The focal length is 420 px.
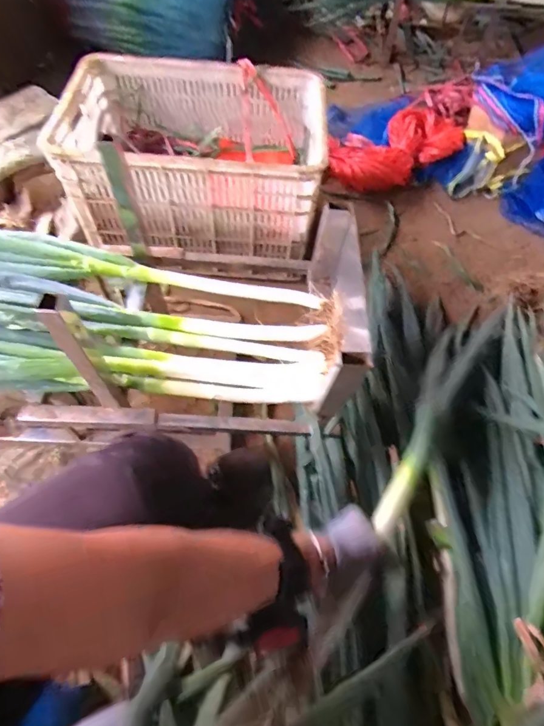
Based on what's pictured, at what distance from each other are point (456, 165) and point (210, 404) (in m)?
0.941

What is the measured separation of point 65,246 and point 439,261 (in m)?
0.846

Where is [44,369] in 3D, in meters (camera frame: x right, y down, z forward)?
(-0.316, 0.009, 0.585)

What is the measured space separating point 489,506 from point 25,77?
1.654 m

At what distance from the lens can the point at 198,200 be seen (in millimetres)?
827

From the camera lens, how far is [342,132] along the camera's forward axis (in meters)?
1.345

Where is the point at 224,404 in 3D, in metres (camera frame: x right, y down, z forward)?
(-0.090, 0.079, 0.799)

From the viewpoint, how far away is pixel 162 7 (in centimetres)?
125.1

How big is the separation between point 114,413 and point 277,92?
0.753m

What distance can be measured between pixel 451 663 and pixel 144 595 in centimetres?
50.2

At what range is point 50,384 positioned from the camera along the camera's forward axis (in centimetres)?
61.8

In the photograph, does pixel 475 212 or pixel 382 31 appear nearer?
pixel 475 212

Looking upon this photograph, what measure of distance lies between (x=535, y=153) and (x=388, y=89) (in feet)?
2.022

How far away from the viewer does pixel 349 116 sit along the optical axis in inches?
52.98

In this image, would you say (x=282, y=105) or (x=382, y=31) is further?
(x=382, y=31)

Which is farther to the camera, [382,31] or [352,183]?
[382,31]

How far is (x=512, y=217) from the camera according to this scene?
112.3cm

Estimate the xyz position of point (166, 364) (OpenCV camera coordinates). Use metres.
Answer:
(-0.159, 0.003, 0.637)

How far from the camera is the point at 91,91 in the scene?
95.0cm

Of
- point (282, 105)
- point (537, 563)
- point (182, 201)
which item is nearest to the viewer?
point (537, 563)

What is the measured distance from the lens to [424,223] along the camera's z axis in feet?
3.581

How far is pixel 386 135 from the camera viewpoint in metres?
1.216

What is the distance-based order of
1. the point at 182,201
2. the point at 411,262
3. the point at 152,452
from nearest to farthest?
the point at 152,452
the point at 182,201
the point at 411,262
